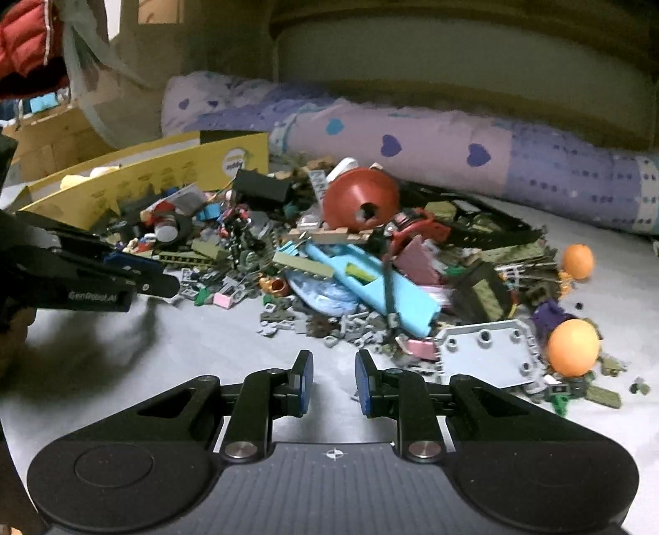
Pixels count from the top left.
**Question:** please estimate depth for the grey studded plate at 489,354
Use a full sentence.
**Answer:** The photo places the grey studded plate at 489,354 at a depth of 0.178 m.

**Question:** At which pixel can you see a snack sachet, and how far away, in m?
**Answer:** I don't see the snack sachet anywhere in the frame.

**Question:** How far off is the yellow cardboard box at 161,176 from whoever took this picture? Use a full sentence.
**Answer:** The distance from the camera to the yellow cardboard box at 161,176 comes out to 0.456 m.

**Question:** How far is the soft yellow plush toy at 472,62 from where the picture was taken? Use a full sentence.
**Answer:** I can't answer that: there isn't a soft yellow plush toy in the photo.

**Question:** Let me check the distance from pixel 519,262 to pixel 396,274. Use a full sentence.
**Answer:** The Euclidean distance from pixel 519,262 to pixel 396,274 measures 0.125 m.

